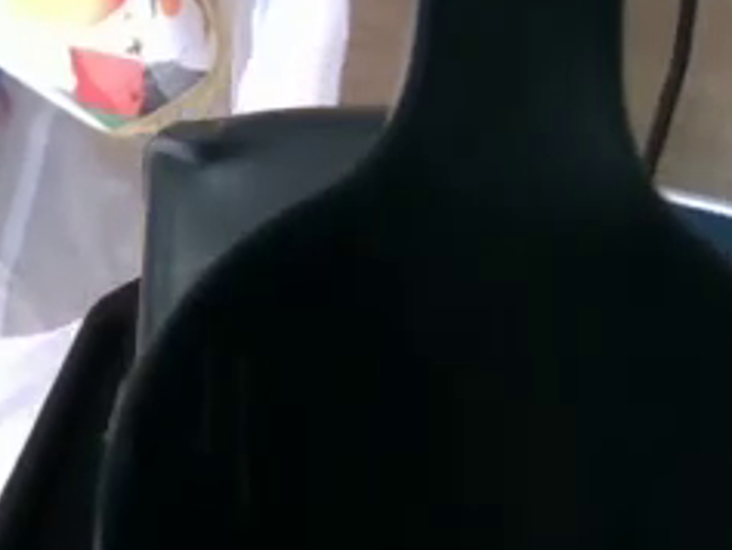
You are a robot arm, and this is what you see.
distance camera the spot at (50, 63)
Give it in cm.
~31.3 cm
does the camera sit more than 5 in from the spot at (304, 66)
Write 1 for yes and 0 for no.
1
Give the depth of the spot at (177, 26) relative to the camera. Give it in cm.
~33.9 cm
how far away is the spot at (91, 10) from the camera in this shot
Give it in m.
~0.302 m
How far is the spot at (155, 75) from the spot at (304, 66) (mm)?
~75 mm
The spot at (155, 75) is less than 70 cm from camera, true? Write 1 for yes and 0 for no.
1
